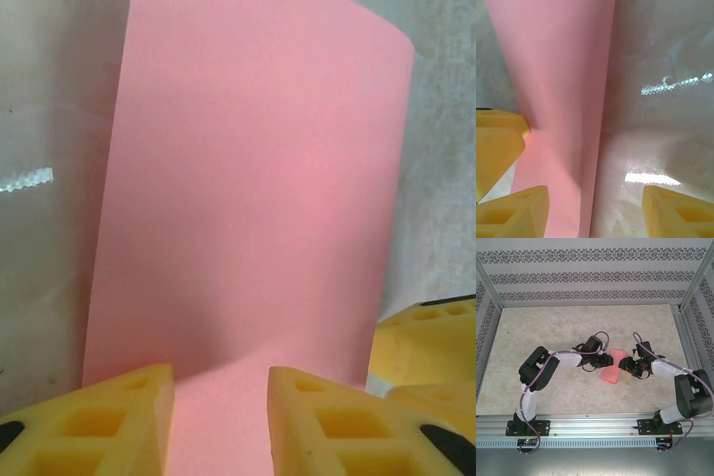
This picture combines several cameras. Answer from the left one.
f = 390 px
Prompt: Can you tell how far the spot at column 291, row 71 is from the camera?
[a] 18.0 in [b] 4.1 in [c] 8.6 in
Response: [b] 4.1 in

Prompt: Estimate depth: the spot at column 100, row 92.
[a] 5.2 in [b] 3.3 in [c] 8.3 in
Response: [b] 3.3 in

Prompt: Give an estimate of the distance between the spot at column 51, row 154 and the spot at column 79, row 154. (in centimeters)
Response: 0.6 cm

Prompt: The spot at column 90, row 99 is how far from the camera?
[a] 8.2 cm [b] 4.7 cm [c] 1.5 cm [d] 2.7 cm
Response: [a] 8.2 cm

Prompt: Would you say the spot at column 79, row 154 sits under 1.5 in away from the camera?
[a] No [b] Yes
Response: [a] No

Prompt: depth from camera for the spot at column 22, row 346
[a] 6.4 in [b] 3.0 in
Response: [b] 3.0 in

